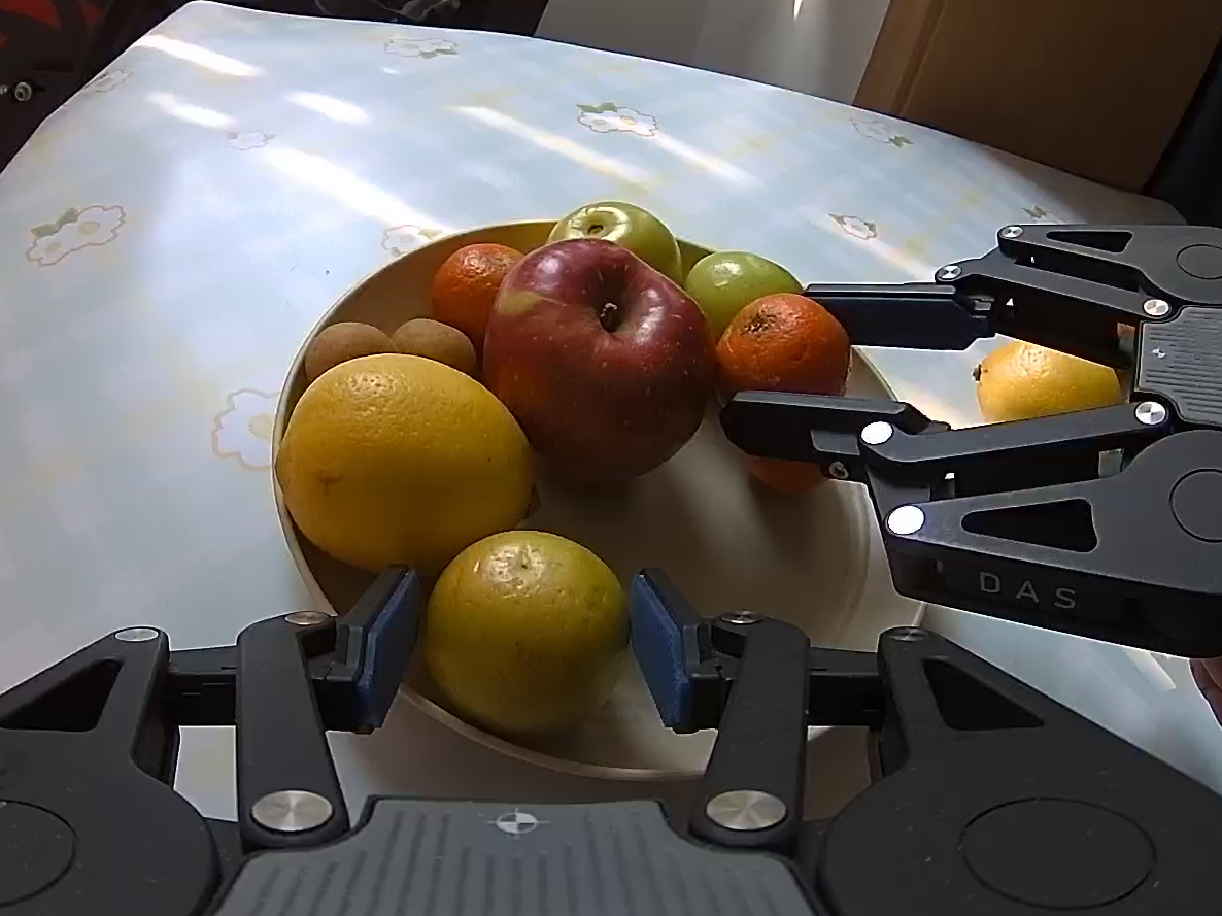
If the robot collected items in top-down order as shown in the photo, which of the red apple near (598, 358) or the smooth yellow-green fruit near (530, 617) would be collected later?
the smooth yellow-green fruit

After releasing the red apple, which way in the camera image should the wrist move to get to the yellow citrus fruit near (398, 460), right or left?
left

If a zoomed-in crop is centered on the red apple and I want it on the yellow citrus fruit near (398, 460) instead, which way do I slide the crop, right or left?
left

